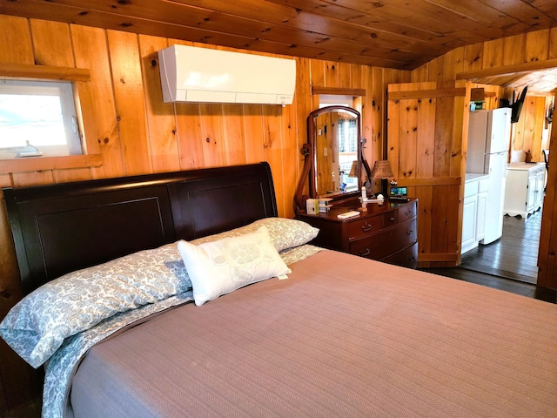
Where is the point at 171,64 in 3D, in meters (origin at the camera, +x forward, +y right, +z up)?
(2.02, -0.59, 0.80)

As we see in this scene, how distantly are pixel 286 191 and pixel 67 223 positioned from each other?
1.63 meters

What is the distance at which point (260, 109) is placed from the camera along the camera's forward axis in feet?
8.91

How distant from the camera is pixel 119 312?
159 centimetres

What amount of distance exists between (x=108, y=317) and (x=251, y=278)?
67 centimetres

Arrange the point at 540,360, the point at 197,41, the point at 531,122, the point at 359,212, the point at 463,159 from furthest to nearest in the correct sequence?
the point at 531,122 > the point at 463,159 > the point at 359,212 > the point at 197,41 > the point at 540,360

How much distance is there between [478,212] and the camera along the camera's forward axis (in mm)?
4199

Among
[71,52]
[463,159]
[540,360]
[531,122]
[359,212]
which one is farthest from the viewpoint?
[531,122]

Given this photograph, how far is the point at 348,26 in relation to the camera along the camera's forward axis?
2473mm

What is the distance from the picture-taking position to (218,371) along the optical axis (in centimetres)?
120

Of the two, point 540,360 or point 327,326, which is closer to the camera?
point 540,360

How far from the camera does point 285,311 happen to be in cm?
158

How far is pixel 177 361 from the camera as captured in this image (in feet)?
4.15

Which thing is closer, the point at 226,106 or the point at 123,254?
the point at 123,254

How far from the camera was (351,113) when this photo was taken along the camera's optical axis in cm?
327

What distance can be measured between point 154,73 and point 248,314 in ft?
4.91

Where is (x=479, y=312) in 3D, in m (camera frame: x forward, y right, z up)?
(1.47, 0.81, -0.41)

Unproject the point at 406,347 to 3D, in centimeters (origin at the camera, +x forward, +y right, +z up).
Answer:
(127, 44, -48)

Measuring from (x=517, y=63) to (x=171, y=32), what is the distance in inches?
108

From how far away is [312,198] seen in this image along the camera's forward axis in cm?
309

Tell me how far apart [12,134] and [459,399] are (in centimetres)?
214

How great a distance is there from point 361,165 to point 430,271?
130 centimetres
